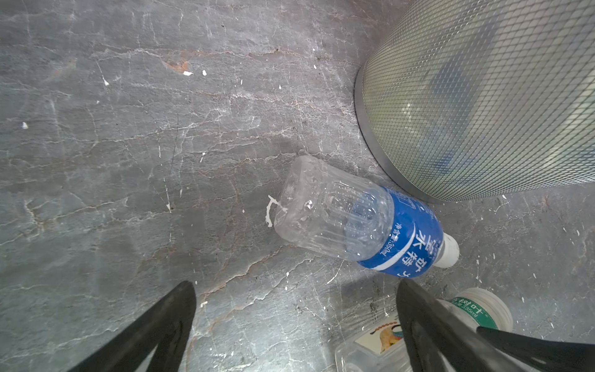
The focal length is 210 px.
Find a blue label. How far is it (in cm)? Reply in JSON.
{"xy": [407, 253], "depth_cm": 14.9}
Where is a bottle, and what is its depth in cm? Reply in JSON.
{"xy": [376, 242], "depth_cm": 14.8}
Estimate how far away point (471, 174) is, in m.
0.184
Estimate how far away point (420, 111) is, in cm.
18.3
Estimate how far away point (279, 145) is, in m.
0.201
